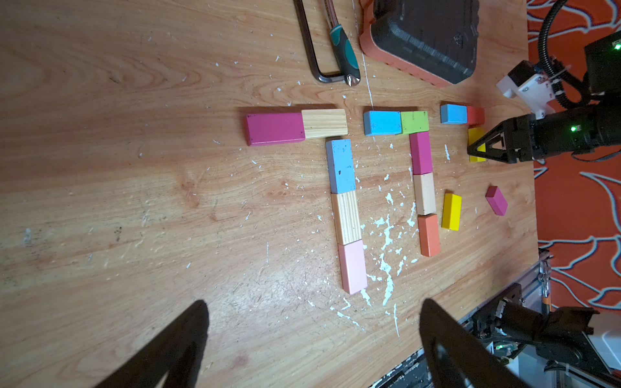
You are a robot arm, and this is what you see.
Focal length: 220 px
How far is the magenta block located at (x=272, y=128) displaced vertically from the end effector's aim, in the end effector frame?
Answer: 3.8 centimeters up
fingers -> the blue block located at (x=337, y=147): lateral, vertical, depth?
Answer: 2.9 centimeters right, then 1.1 centimeters up, then 19.0 centimeters forward
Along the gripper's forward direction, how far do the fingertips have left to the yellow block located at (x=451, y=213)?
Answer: Approximately 25.0 centimeters
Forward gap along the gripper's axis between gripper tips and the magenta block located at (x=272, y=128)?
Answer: Approximately 16.2 centimeters
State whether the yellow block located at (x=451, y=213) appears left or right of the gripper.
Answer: Right
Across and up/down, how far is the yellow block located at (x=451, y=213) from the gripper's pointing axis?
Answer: 23.6 centimeters right, then 11.7 centimeters down
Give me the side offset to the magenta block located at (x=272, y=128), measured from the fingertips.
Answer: 4.2 centimeters left
